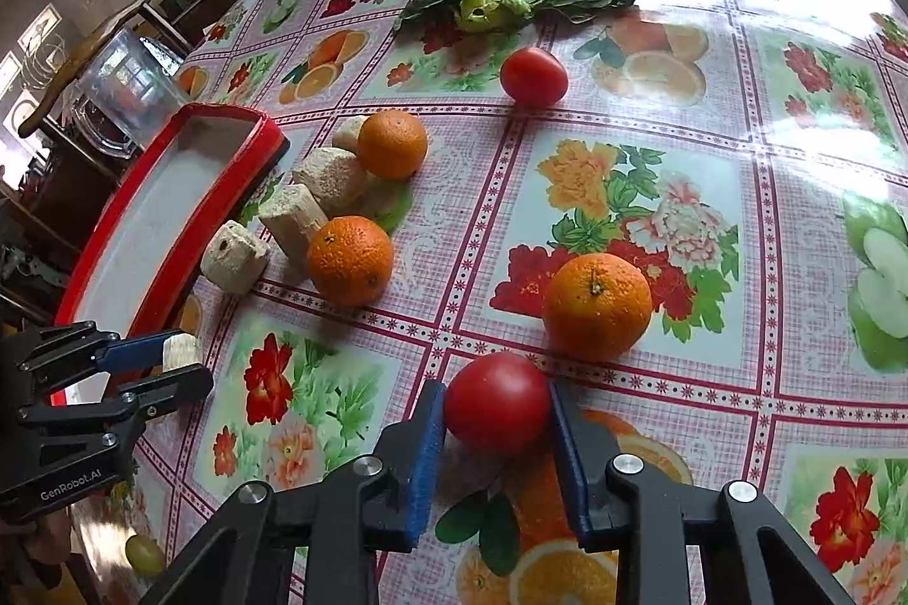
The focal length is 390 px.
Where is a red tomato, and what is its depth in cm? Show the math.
Pixel: (498, 403)
Endpoints: (491, 454), (504, 352)
Size in the image = sqrt((504 - 491)^2 + (454 - 352)^2) = 103 px
Actual size: about 3.0 cm
Depth = focal length * actual size / size in the image = 390 * 3.0 / 103 = 11.4 cm
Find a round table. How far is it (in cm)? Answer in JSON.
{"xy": [802, 120], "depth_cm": 14.7}
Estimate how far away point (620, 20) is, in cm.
19.8
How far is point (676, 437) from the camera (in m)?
0.12
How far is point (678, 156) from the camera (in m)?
0.16
